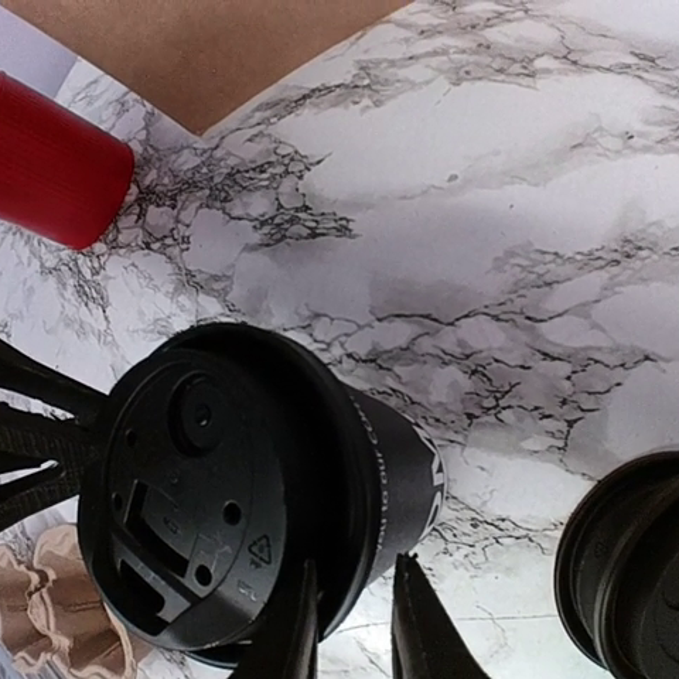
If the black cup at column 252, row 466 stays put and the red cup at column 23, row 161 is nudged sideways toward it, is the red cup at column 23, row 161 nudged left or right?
right

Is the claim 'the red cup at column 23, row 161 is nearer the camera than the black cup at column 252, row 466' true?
no

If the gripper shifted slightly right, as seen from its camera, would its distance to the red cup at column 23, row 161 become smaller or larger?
larger

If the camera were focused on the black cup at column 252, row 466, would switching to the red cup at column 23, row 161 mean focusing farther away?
yes

